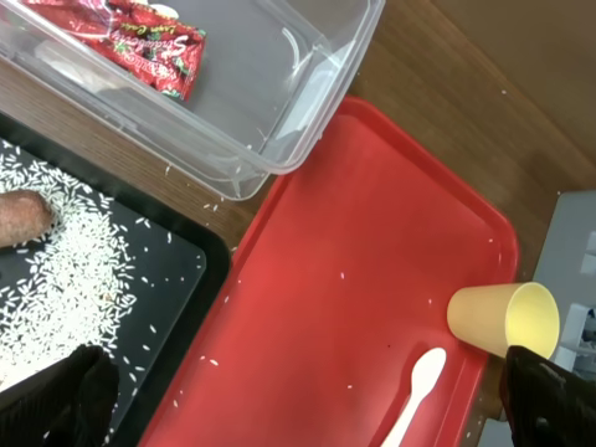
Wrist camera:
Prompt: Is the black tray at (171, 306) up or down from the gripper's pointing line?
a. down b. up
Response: a. down

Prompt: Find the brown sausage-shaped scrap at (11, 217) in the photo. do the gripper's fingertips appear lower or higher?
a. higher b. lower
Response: b. lower

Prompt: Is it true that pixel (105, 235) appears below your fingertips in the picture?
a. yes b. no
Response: b. no

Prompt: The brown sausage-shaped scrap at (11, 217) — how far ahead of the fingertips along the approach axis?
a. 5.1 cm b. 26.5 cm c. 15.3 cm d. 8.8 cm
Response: c. 15.3 cm

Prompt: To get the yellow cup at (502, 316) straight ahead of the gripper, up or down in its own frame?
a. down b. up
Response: a. down

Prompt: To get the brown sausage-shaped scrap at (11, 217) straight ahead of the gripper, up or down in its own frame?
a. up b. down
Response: b. down

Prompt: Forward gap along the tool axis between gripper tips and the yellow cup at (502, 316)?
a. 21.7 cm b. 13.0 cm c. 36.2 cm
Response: a. 21.7 cm

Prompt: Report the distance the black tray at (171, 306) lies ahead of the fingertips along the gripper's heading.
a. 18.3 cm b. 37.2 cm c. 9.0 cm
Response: a. 18.3 cm

